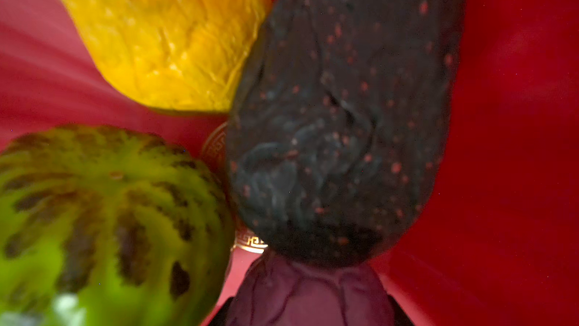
Exercise: find the lateral displacement from the fingertips to the small yellow fruit at column 168, row 12. A rough figure will do. Answer: Something like 0.03 m to the left.
To reach the bumpy bright green fruit at column 103, row 224, how far do I go left or right, up or down, forward or back? A rough figure will do. Answer: 0.05 m to the left, 0.05 m up and 0.01 m back to get there.
In the wrist cam view, is the small yellow fruit at column 168, row 12 up or down from where the gripper points, and by how much? A rough figure will do. Answer: Nudge it 0.09 m up.
